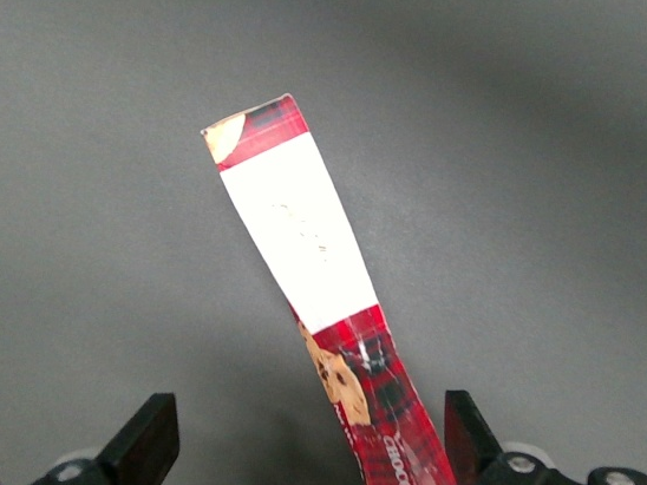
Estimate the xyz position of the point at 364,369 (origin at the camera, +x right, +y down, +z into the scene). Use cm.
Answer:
(1.5, 4.8, 17.1)

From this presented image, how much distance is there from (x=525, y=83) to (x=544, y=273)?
112 mm

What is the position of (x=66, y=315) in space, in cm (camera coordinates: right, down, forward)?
(-14.3, 4.1, 25.9)

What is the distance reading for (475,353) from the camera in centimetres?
24.7

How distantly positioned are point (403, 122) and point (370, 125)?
19mm

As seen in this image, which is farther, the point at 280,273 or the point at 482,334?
the point at 482,334

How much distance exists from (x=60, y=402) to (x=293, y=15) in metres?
0.257

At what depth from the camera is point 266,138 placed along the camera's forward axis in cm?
17.4

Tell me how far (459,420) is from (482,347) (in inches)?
5.27

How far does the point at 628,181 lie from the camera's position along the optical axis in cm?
25.6

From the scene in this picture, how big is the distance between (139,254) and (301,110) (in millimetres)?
124

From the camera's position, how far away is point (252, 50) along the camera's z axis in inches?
10.77

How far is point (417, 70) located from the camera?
0.881 ft

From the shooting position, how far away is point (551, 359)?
0.805ft

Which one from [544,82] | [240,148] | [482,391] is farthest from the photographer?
[544,82]

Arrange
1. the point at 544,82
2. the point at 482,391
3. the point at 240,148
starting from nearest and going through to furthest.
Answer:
1. the point at 240,148
2. the point at 482,391
3. the point at 544,82

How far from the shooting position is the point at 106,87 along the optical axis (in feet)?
0.900

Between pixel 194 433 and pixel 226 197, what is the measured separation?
131 mm

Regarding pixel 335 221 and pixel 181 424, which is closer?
pixel 335 221

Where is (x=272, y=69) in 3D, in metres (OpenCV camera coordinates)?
(-0.030, -0.102, 0.272)

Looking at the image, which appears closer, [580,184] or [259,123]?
[259,123]

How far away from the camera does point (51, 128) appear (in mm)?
273

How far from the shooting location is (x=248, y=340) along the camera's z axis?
0.831 ft
